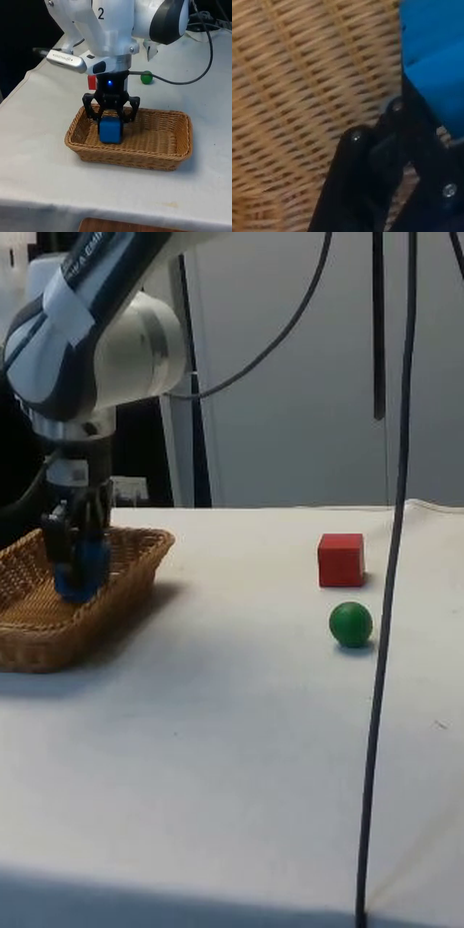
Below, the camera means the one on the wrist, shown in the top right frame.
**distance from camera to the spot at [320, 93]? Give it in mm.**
299 millimetres

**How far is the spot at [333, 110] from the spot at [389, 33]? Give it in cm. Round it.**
5 centimetres

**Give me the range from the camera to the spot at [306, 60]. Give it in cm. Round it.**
29 centimetres

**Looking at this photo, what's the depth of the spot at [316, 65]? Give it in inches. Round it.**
11 inches

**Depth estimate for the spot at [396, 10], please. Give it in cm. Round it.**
27 centimetres

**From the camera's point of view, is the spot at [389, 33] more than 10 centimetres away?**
yes

